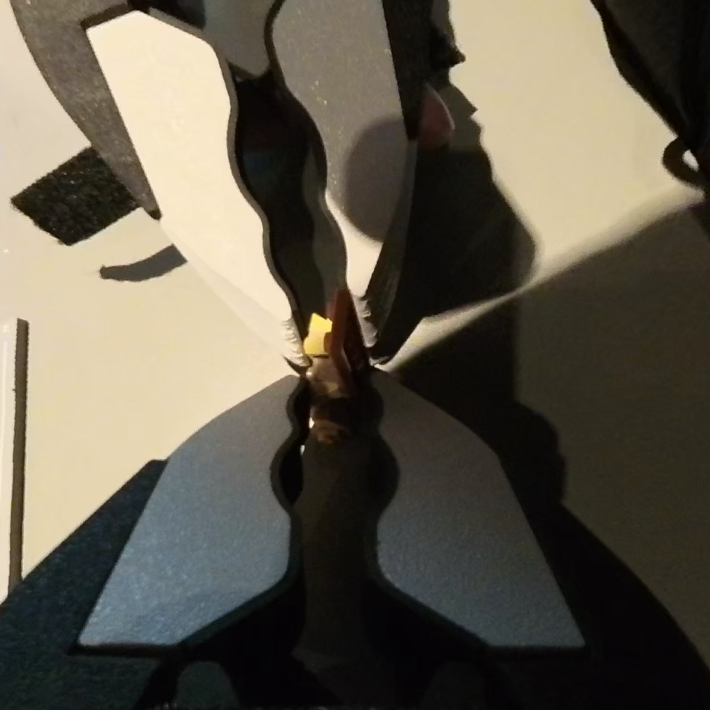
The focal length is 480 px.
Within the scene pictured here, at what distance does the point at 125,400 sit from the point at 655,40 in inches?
8.38

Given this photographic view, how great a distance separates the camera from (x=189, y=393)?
172 mm

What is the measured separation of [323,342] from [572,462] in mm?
76

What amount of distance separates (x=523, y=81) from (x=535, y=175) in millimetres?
41

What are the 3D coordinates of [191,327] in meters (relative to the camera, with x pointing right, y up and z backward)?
(-0.062, 0.008, -0.184)

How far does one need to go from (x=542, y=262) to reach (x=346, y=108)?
0.247 ft

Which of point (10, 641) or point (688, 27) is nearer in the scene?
point (10, 641)

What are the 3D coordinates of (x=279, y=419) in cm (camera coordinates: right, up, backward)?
(-1.7, -1.5, -10.5)

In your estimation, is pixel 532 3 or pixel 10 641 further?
pixel 532 3

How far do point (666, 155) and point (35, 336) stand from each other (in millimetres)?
240

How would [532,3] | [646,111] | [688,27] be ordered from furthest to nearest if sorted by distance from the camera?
[532,3] > [646,111] > [688,27]

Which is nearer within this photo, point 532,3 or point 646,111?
point 646,111

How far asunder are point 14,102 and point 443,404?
0.282 meters

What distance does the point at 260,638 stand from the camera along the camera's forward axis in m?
0.064

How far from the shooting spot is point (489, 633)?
60mm

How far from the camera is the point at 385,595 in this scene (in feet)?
0.213

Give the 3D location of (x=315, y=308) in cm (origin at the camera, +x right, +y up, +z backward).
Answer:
(-1.4, 1.4, -17.3)

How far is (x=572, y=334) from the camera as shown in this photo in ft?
0.483

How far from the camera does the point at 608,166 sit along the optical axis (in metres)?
0.167

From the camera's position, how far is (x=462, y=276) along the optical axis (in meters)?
0.164

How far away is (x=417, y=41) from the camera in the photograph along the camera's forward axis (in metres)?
0.125

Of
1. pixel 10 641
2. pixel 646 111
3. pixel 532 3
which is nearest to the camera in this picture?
pixel 10 641

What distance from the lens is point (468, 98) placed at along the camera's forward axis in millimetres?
192
